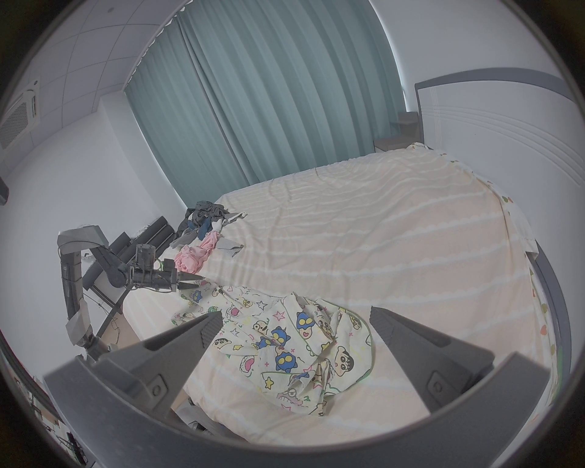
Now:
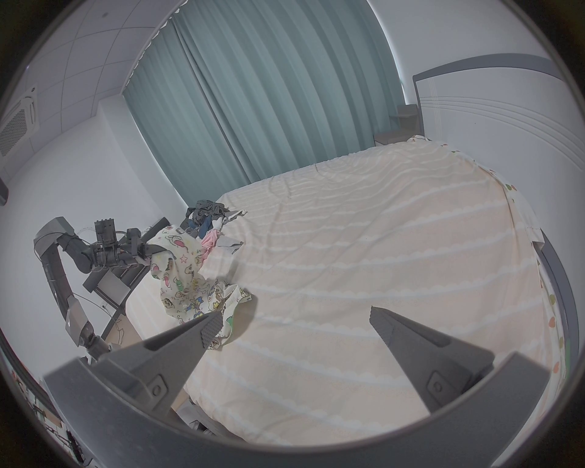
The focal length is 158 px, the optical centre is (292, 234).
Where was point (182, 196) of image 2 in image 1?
[181, 197]
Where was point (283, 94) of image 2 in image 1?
[285, 97]
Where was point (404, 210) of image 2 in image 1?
[403, 220]
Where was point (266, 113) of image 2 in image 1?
[267, 115]
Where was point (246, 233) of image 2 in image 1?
[246, 236]
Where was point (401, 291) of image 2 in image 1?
[398, 298]
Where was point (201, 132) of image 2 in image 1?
[202, 132]
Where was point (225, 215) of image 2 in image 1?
[225, 217]
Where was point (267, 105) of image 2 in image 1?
[268, 108]
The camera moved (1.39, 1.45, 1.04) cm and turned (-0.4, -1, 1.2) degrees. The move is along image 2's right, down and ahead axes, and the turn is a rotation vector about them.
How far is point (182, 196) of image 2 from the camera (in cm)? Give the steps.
Match in image 1: (181, 197)
Lens distortion: too large to triangulate
Estimated depth ≈ 235.7 cm
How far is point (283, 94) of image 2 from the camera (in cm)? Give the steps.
Match in image 1: (285, 97)
Lens distortion: too large to triangulate
Estimated depth ≈ 110.2 cm
